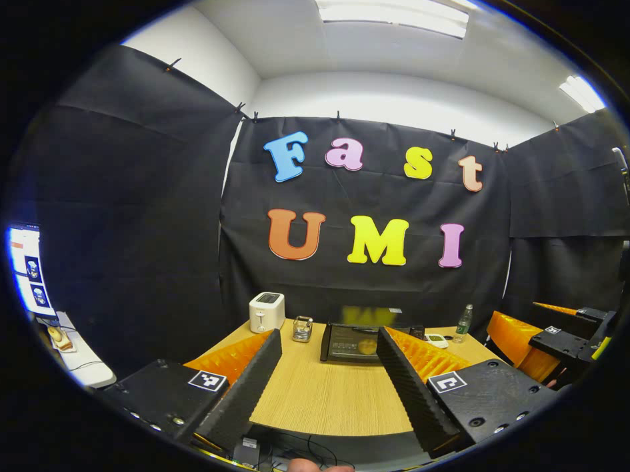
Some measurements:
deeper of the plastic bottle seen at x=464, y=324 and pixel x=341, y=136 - pixel x=341, y=136
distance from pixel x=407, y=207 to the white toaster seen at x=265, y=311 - 893 mm
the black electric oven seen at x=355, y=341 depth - 567 mm
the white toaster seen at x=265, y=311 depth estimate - 730 mm
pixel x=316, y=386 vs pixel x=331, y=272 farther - pixel x=331, y=272
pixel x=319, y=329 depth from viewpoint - 832 mm
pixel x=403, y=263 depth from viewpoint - 1019 mm
